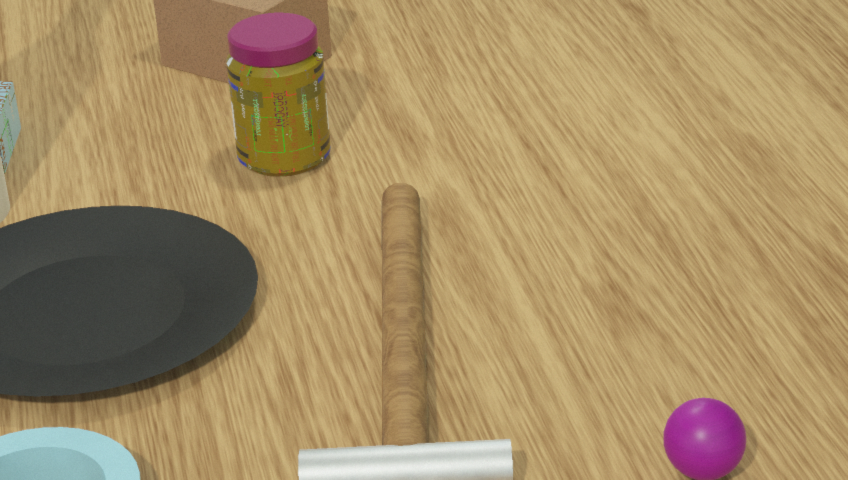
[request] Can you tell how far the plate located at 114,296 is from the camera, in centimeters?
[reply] 114.1 centimeters
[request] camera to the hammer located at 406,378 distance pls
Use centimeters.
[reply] 101.4 centimeters
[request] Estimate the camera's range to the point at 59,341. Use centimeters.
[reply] 110.1 centimeters
